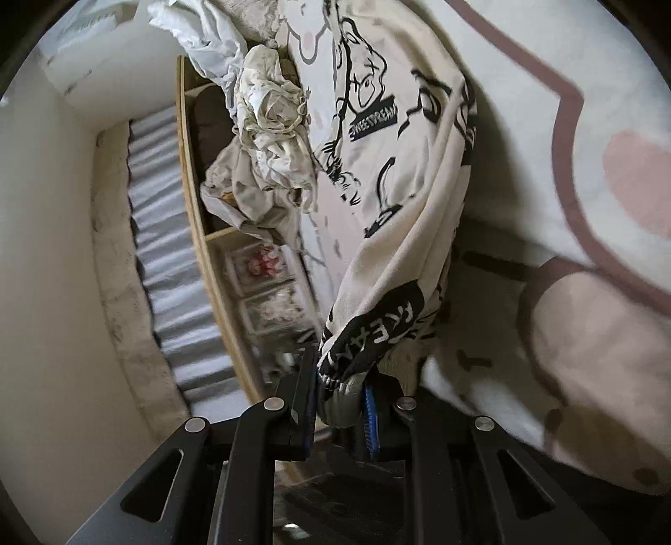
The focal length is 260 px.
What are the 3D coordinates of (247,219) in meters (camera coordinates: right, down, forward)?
(-0.229, -0.174, 0.610)

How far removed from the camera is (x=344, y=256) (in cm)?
41.1

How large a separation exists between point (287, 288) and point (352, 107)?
0.670 m

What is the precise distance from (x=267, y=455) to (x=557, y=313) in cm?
14.6

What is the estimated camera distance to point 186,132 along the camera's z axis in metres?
0.694

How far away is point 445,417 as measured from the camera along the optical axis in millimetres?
69

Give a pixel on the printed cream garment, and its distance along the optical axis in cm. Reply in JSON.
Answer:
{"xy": [389, 167], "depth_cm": 21.4}

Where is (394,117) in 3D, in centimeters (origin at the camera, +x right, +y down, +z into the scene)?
(4.7, -14.1, 17.7)

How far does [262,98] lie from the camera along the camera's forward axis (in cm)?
35.9

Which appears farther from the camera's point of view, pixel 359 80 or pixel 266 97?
pixel 266 97

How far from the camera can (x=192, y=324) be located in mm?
939

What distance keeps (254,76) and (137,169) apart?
1011 mm

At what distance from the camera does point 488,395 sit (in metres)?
0.170

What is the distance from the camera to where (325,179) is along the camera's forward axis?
406mm

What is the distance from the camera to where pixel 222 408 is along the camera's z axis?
94.3cm

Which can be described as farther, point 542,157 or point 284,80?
point 284,80

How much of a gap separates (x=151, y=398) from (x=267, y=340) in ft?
2.286

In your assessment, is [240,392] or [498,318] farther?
[240,392]

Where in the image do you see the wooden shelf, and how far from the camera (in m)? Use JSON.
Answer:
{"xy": [196, 209], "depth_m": 0.703}
